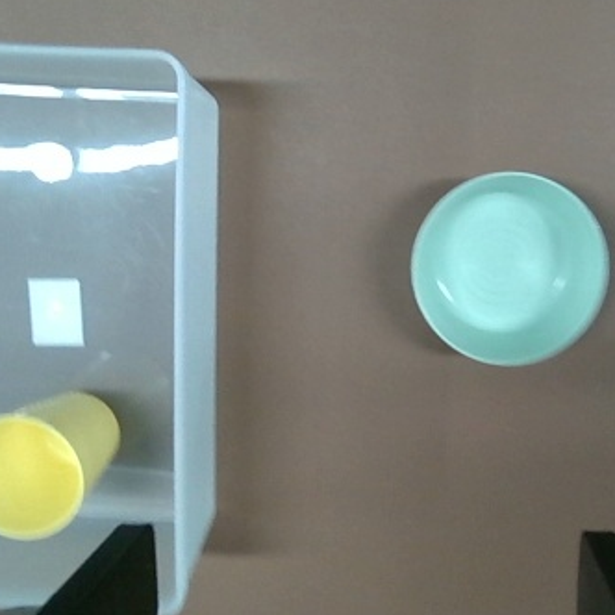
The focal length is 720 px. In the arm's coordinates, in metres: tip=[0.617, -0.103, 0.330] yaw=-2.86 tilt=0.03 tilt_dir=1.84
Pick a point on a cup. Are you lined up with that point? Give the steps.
Cup: at (32, 462)
Spot straight below the gripper: (400, 331)
Error right in the image ~ -0.241 m
Error up in the image ~ -0.075 m
Image right, in the arm's axes = (cos(yaw), sin(yaw)) = (cos(-2.86), sin(-2.86)) = (-0.961, -0.278)
Image up, in the arm's axes = (-sin(yaw), cos(yaw)) = (0.278, -0.961)
Move = error right * image right + error up * image up = -0.241 * (-0.961, -0.278) + (-0.075) * (0.278, -0.961) = (0.211, 0.139) m
New position = tip + move = (0.617, -0.103) + (0.211, 0.139) = (0.828, 0.036) m
Length of the move = sqrt(0.211**2 + 0.139**2) = 0.253 m
Lined up (within 0.02 m)? 0.253 >= 0.02, so no
